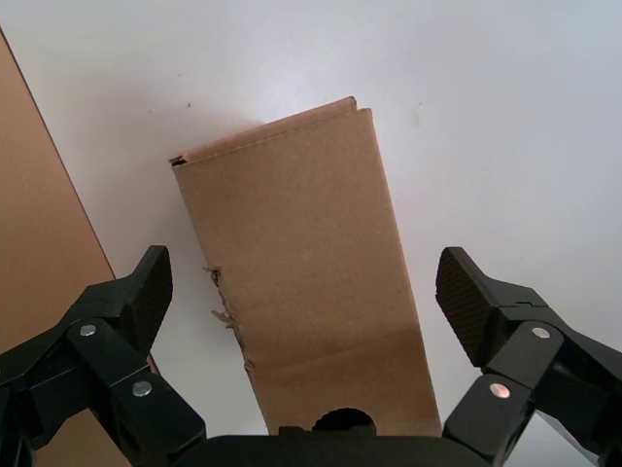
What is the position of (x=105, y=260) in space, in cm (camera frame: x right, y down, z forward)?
(-17.8, 2.3, 35.3)

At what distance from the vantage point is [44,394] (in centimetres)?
9.1

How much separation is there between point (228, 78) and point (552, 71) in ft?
0.903

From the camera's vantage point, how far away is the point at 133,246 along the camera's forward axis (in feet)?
1.173

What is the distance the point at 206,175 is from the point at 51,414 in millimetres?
68

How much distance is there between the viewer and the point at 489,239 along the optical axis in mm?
414

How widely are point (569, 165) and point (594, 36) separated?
0.357 ft

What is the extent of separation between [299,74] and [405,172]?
0.124 meters

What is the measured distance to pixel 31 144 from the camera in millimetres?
284

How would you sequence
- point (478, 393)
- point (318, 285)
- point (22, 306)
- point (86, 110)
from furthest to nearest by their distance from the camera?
point (86, 110) > point (22, 306) > point (318, 285) > point (478, 393)

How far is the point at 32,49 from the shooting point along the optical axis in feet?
0.997

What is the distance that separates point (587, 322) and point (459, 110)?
0.276 meters

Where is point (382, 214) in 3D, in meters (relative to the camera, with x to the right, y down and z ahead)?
(0.019, -0.005, 0.116)

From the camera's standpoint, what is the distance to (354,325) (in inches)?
4.91

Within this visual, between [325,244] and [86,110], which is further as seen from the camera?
[86,110]

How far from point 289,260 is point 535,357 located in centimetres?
6.3

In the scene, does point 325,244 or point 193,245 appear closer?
point 325,244

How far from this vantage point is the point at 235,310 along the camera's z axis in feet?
0.385

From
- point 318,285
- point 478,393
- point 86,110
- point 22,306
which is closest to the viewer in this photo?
point 478,393

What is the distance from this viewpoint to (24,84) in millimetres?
311

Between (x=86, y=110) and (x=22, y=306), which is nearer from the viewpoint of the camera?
(x=22, y=306)

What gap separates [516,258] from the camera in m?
0.426

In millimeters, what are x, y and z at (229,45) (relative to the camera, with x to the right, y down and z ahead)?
(-63, -146, 324)
